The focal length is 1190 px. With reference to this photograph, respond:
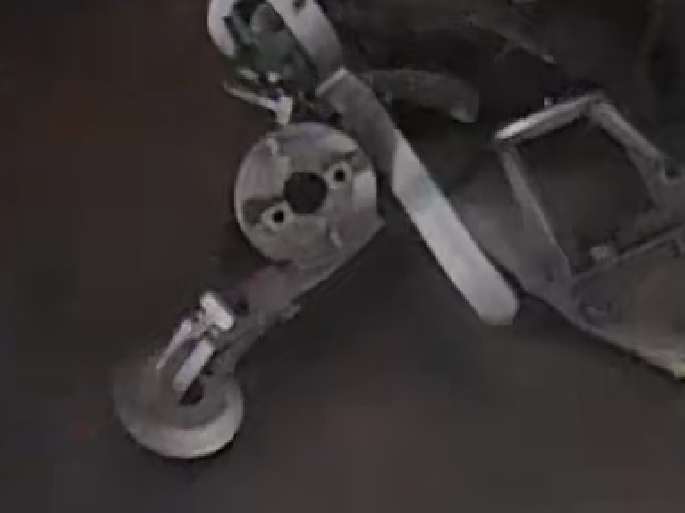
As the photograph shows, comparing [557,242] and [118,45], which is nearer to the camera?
[557,242]

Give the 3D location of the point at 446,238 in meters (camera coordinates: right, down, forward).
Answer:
(0.032, -0.006, 0.372)

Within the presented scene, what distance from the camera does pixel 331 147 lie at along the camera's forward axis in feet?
1.22

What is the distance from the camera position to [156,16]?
1.798 ft

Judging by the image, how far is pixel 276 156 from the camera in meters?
0.37

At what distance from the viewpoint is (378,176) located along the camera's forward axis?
38.4 centimetres

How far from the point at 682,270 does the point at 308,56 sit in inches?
5.56

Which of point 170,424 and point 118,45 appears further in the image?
point 118,45

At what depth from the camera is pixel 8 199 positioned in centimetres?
53.0

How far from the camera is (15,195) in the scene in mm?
532

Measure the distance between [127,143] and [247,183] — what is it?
205 millimetres

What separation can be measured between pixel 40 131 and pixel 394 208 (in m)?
0.22

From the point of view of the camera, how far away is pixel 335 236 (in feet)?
1.24

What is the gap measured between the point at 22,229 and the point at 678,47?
11.51 inches

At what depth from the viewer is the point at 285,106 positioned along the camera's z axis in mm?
387

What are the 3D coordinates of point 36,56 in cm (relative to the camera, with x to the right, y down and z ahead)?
(-13.5, -8.9, 52.6)

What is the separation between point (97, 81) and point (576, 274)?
0.26m

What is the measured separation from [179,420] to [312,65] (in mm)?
121

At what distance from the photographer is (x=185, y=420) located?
1.240 feet

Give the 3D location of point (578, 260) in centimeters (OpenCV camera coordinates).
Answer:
(7.9, 0.1, 39.7)
